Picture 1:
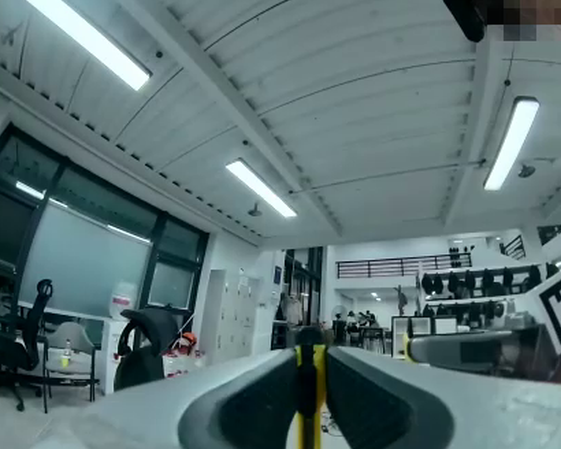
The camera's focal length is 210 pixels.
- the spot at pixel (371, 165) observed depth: 7 ft
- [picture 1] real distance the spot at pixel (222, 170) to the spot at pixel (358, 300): 15 ft
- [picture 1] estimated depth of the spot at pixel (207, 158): 8 ft
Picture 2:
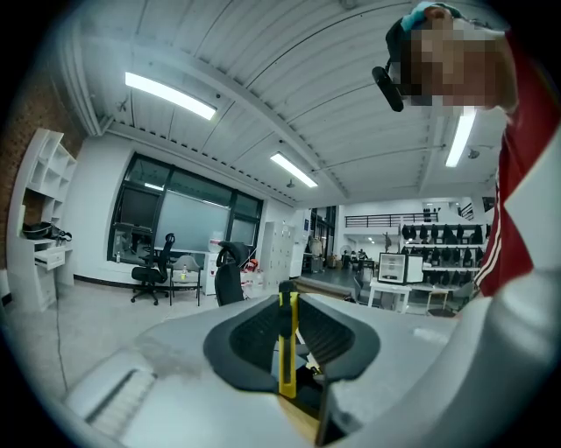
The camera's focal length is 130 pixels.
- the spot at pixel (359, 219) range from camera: 16 ft
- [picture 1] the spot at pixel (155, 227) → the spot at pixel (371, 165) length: 11 ft
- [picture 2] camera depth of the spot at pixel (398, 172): 7 ft
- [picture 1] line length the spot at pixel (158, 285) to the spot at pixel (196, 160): 6 ft
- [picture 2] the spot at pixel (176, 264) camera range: 6 ft
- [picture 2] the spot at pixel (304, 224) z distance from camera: 16 ft
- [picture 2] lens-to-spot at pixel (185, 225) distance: 8 ft
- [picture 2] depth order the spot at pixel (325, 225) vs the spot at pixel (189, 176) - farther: the spot at pixel (325, 225)
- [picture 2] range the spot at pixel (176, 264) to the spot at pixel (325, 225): 16 ft
